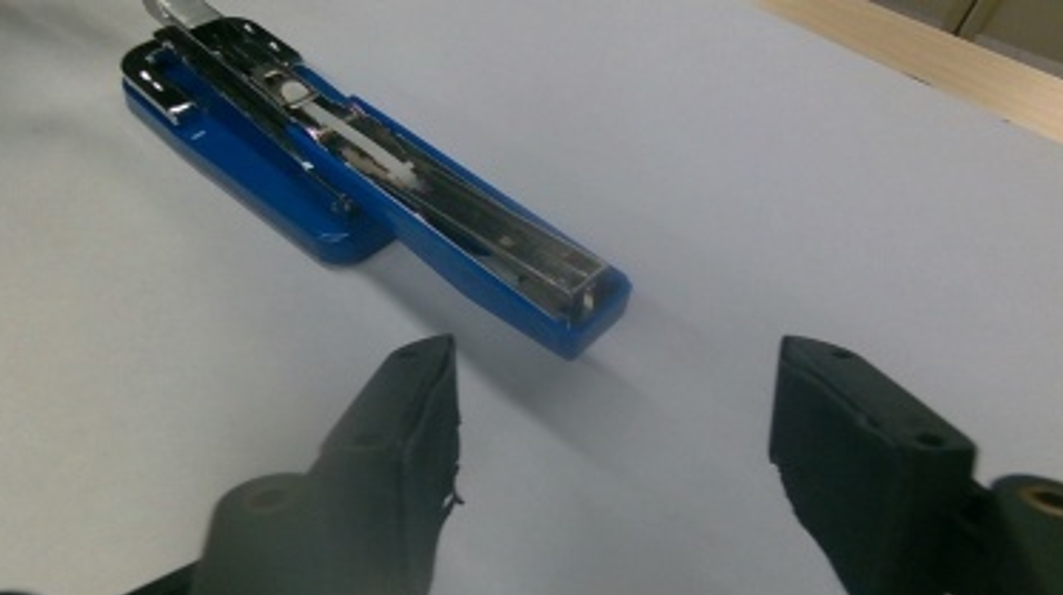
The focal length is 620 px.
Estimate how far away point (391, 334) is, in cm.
18.1
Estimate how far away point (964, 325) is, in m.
0.196
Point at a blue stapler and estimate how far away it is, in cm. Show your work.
Pixel: (340, 177)
Opposite edges: (317, 254), (402, 130)
Apparent size = sqrt((402 - 317)^2 + (254 - 130)^2) = 150 px
Physical size: about 4.6 cm
Depth = focal length * physical size / apparent size = 620 * 4.6 / 150 = 19.0 cm
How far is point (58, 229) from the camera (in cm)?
19.5
